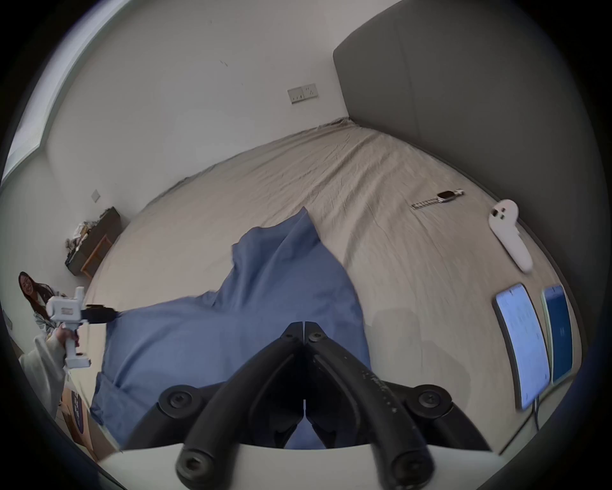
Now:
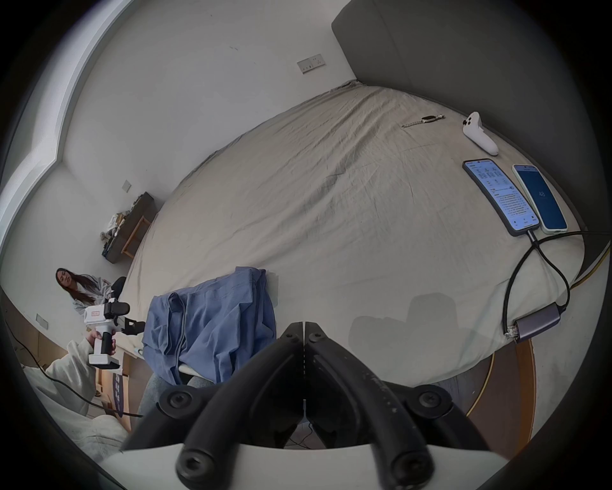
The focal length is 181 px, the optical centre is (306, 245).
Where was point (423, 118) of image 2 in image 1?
[438, 194]
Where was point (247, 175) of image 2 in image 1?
[199, 238]
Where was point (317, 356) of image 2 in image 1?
on the gripper
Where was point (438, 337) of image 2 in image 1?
out of view
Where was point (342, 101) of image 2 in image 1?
[331, 144]
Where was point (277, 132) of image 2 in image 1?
[248, 175]
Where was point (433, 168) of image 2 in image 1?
[456, 310]
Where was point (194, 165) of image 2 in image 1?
[162, 188]
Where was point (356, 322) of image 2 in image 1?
out of view
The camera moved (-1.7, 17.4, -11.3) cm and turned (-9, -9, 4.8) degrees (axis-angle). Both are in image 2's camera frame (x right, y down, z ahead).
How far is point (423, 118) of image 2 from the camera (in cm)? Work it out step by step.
Match in image 1: (438, 194)
Lens distortion: too large to triangulate
Depth by eye ≈ 33.5 cm
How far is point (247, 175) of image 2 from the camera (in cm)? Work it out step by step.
Match in image 1: (199, 238)
Lens distortion: too large to triangulate
Depth by eye ≈ 57.9 cm
